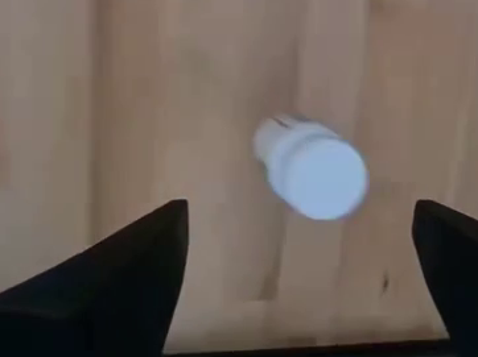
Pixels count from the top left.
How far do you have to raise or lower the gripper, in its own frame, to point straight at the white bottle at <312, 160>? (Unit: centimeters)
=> It's 2.5 centimeters down in the gripper's frame.
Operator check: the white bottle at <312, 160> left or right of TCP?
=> Right.
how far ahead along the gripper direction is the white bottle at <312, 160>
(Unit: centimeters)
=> 10.7 centimeters along the approach axis.
